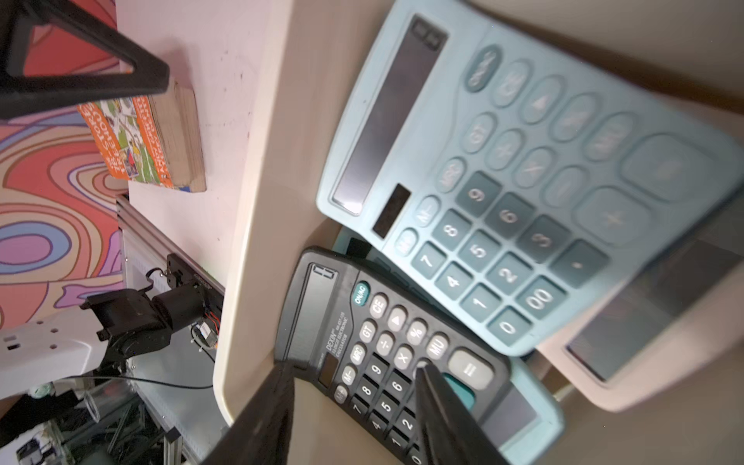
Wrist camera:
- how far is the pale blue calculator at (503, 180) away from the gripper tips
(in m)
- 0.105 m
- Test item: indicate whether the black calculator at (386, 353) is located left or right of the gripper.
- Right
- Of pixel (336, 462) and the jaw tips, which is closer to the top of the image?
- The jaw tips
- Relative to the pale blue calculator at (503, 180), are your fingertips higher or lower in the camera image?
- Lower
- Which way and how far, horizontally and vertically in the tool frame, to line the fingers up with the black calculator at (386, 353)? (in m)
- Right by 0.017 m, down by 0.061 m
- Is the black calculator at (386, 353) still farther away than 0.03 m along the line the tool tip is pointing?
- Yes
